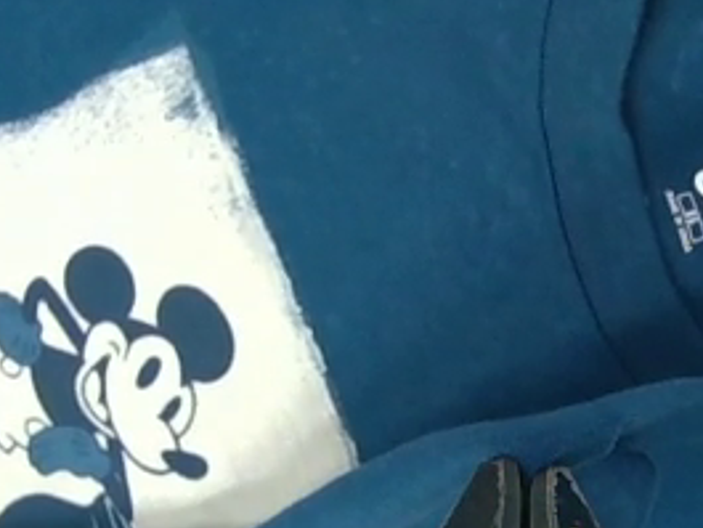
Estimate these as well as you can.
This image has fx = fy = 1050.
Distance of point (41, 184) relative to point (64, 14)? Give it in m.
0.051 m

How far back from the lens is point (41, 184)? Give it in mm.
332 mm

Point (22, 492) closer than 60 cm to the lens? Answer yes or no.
yes

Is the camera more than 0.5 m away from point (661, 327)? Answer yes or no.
no

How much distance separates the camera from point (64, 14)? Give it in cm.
31.4 cm

